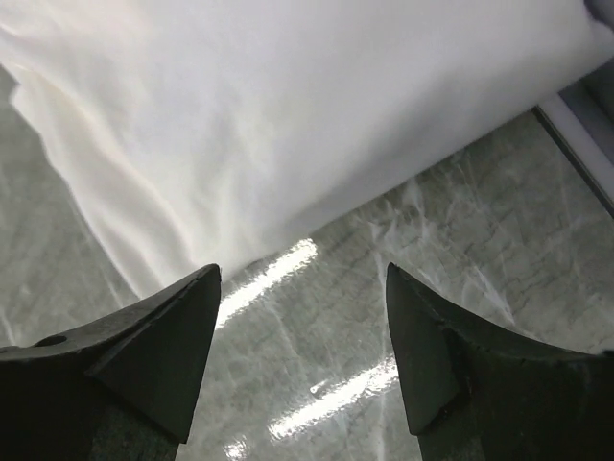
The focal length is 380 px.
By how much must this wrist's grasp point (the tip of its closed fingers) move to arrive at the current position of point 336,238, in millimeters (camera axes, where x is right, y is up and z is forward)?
(17, 13, 47)

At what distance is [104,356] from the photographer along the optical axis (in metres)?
0.070

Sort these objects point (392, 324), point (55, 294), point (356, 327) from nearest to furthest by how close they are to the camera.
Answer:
point (392, 324), point (356, 327), point (55, 294)

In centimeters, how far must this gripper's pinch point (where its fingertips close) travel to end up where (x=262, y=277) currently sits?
6.9

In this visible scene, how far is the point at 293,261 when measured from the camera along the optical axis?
206 millimetres

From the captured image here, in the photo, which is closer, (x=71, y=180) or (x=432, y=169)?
(x=432, y=169)

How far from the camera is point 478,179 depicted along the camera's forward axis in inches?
6.78

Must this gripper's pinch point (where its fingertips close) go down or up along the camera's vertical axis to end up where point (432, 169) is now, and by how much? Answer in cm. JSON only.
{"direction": "up", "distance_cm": 4.6}

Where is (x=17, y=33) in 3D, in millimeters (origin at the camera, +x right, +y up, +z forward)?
(-159, 105, 201)

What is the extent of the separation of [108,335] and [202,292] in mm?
47

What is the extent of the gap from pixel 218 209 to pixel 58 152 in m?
0.107

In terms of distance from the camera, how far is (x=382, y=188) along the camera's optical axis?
177 mm

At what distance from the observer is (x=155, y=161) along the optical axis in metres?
0.193

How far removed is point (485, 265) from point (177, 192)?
15.5 cm

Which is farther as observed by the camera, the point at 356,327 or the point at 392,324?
the point at 356,327

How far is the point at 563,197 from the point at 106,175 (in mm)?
228

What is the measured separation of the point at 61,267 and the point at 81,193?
0.083 meters

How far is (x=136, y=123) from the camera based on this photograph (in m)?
0.192

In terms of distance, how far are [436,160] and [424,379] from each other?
0.345 feet

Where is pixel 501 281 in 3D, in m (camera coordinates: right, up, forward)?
(0.087, -0.025, 0.176)

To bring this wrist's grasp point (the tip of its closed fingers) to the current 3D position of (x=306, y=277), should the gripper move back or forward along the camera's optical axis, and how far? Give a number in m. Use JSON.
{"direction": "forward", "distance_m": 0.056}

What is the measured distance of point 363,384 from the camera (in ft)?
0.672

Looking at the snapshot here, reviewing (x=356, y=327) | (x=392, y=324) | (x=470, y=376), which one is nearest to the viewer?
(x=470, y=376)

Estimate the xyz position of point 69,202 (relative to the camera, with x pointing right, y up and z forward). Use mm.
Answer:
(-163, 18, 249)

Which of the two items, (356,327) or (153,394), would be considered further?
(356,327)

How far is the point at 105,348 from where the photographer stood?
2.84 inches

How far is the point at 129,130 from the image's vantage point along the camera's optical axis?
0.194 m
